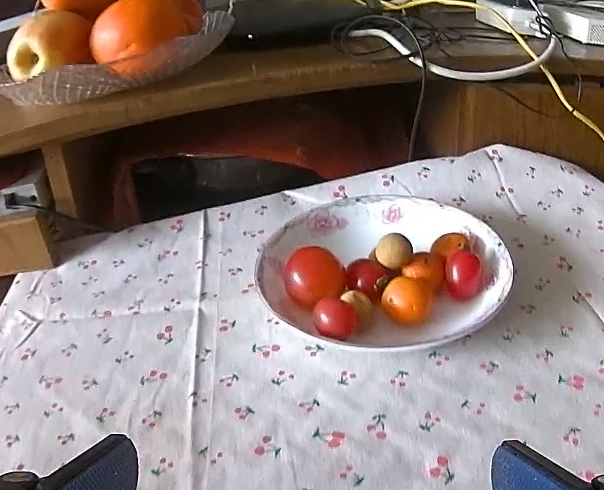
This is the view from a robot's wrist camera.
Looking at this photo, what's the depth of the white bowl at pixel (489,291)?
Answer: Looks like 0.371 meters.
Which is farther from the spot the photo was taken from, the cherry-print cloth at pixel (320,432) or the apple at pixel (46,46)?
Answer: The apple.
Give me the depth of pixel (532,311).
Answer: Somewhere near 0.376 meters.
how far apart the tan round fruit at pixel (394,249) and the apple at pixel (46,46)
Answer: Around 0.342 meters, point to point.
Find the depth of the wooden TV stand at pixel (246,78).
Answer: 0.471 meters, roughly.
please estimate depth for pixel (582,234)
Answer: Pixel (582,234) sits about 0.446 meters away.
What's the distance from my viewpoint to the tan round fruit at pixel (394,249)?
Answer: Close to 0.384 meters.
